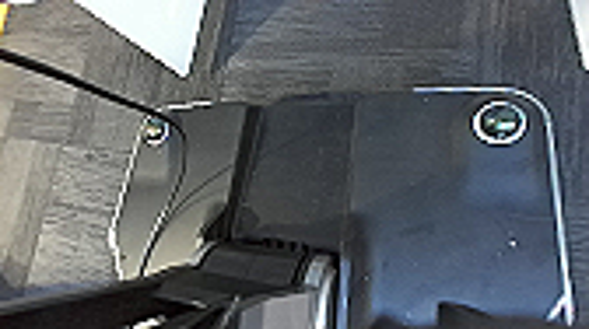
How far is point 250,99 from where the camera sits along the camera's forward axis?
837 mm

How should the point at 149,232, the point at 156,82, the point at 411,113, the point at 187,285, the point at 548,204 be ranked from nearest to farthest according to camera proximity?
the point at 187,285
the point at 548,204
the point at 411,113
the point at 149,232
the point at 156,82

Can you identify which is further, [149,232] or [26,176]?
[26,176]

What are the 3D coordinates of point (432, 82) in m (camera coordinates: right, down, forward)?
(0.329, -0.191, 0.684)

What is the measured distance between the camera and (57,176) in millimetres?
1048

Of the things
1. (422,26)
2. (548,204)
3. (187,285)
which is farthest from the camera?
(422,26)

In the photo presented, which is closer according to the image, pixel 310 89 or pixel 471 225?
pixel 471 225

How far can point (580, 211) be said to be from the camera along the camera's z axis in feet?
1.829

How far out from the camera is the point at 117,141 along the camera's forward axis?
979mm

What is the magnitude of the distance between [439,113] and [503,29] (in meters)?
0.422

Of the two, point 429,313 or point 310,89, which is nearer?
point 429,313

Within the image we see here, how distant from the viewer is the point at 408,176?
1.318 ft

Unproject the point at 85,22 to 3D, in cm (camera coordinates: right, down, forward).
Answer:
(-74.7, -54.1, 113.4)

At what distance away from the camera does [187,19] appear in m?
0.820

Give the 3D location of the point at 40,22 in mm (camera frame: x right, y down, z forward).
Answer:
(-999, -589, 1234)

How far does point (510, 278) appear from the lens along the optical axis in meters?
0.333

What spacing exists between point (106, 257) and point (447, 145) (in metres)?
0.961

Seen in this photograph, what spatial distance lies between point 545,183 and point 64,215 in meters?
1.230

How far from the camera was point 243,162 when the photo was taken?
1.685ft

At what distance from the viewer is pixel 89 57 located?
43.09 inches

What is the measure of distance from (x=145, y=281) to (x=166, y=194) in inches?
10.91

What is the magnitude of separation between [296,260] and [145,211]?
0.319 meters

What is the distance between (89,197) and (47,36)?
72.4 cm
